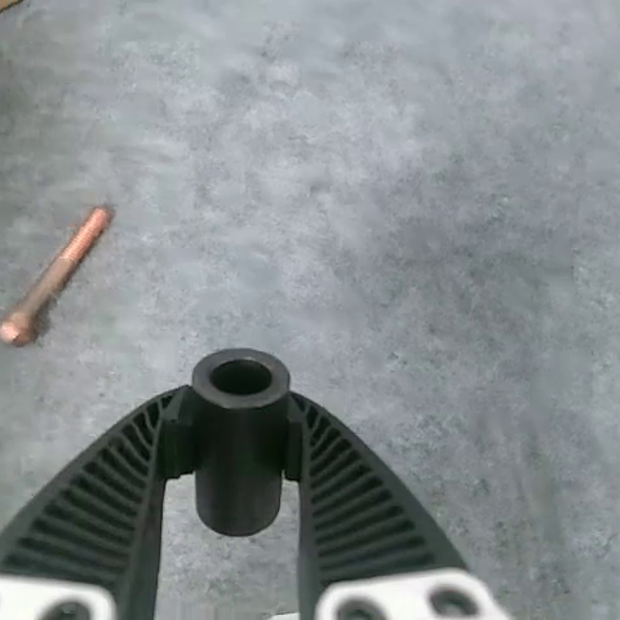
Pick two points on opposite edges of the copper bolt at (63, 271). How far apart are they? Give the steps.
True size ≈ 7.5 cm
Opposite edges: (6, 342), (112, 213)
Size in pixels = sqrt((112 - 6)^2 + (342 - 213)^2) = 167 px
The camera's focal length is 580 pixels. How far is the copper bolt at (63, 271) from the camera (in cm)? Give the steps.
Depth = focal length * true size / size in pixels = 580 * 7.5 / 167 = 26.0 cm
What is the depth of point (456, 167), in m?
0.26
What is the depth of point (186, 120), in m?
0.28
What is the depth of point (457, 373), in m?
0.25
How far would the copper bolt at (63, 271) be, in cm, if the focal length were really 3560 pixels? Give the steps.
Depth = focal length * true size / size in pixels = 3560 * 7.5 / 167 = 159.9 cm
